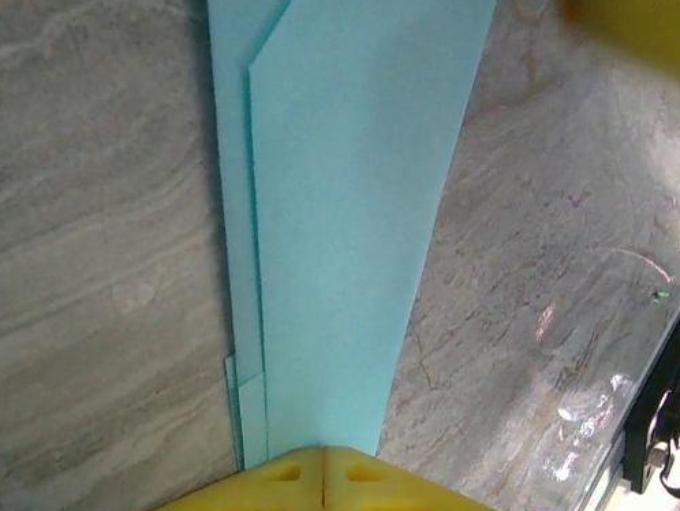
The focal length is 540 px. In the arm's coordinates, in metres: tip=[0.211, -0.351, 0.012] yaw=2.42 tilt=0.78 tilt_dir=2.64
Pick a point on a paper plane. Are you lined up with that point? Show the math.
Paper plane: pixel (346, 194)
Where the gripper would land if lowered vertically: (312, 474)
Error right in the image: about 0.007 m
Error up in the image: about 0.048 m
Image right, in the arm's axes = (cos(yaw), sin(yaw)) = (cos(2.42), sin(2.42)) = (-0.751, 0.661)
Image up, in the arm's axes = (-sin(yaw), cos(yaw)) = (-0.661, -0.751)
Move = error right * image right + error up * image up = 0.007 * (-0.751, 0.661) + 0.048 * (-0.661, -0.751) = (-0.037, -0.031) m
New position = tip + move = (0.211, -0.351) + (-0.037, -0.031) = (0.174, -0.382) m
Distance to move = sqrt((-0.037)^2 + (-0.031)^2) = 0.048 m
Lined up (within 0.02 m)? 0.048 >= 0.02, so no
